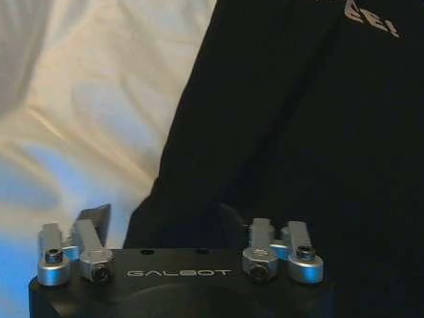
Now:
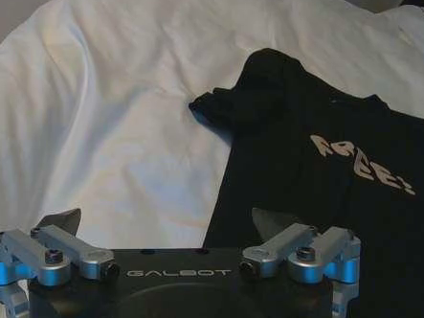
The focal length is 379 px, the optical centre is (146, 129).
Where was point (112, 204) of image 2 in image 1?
[110, 28]
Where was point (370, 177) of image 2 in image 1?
[360, 20]
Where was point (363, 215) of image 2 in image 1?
[349, 42]
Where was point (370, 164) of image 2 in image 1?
[360, 10]
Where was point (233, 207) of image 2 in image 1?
[224, 28]
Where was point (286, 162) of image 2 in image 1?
out of view
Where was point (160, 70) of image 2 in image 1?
out of view
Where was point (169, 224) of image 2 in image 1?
[165, 42]
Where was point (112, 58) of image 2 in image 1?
out of view
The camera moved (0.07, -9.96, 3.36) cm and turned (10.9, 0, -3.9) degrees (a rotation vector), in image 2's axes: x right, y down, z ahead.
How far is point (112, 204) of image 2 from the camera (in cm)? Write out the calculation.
Match in image 1: (110, 28)
Lens distortion: small
With the camera's turn undone = (110, 28) rotated by (-10.9, 0, 3.9) degrees = (115, 100)
Disparity in y = 100 - 204 = -104 px
Pixels from centre = 100 - 129 = -29 px
Depth = (focal length * move down - pixels from centre * move ahead) / disparity = (379 * (-9.96) - (-29) * 3.36) / (-104) = (-3774.84 - (-97.44)) / (-104) = -3677.4 / (-104) = 35.4 cm
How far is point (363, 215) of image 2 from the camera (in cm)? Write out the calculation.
Match in image 1: (349, 42)
Lens distortion: small
With the camera's turn undone = (349, 42) rotated by (-10.9, 0, 3.9) degrees = (348, 129)
Disparity in y = 129 - 215 = -86 px
Pixels from centre = 129 - 129 = 0 px
Depth = (focal length * move down - pixels from centre * move ahead) / disparity = (379 * (-9.96) - 0 * 3.36) / (-86) = (-3774.84 - 0) / (-86) = -3774.84 / (-86) = 43.9 cm
